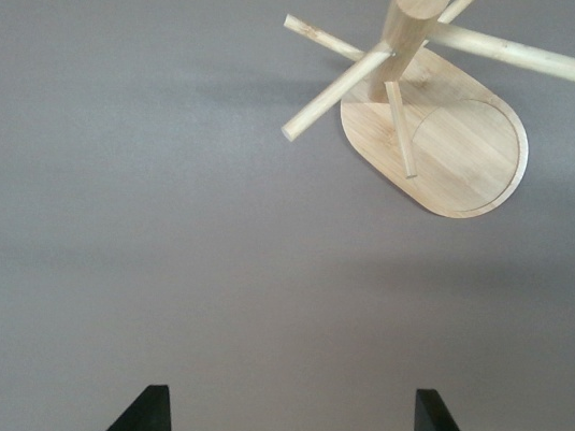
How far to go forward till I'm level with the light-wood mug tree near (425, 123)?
304 millimetres
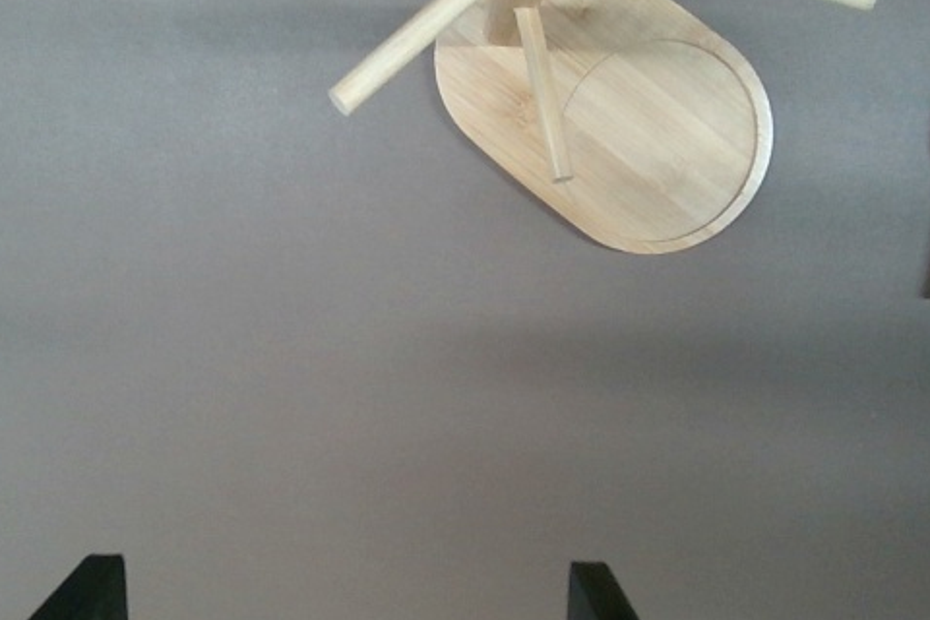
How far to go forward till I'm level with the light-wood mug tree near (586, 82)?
304 millimetres
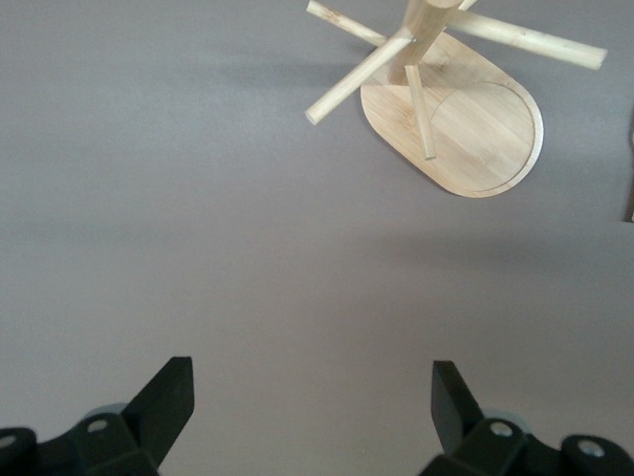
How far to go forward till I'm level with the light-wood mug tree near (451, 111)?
305 millimetres
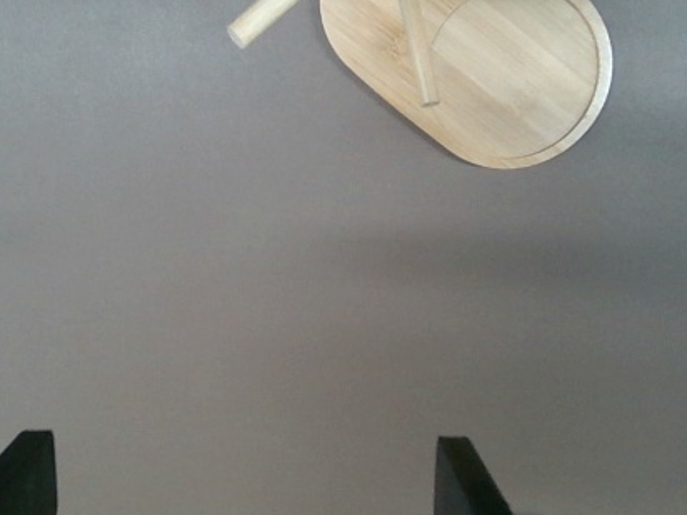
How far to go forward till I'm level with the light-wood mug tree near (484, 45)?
303 millimetres
